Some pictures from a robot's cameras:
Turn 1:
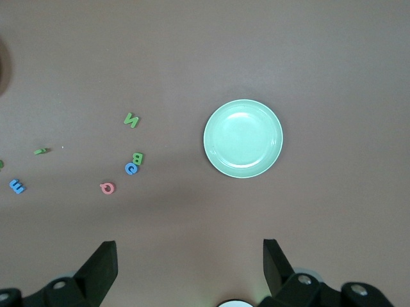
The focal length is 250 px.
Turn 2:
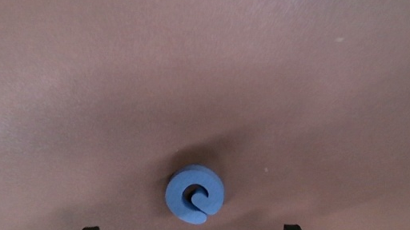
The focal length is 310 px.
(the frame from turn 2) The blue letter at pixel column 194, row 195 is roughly 3.3 centimetres across.
